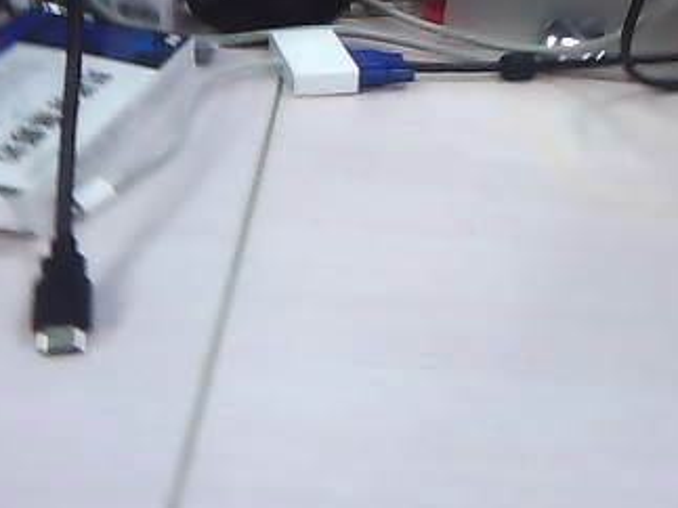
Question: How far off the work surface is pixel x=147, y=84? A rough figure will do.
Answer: 0.02 m

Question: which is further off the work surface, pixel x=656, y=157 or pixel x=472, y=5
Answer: pixel x=472, y=5

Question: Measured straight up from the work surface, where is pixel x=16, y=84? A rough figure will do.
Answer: 0.02 m

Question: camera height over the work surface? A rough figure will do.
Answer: 0.23 m

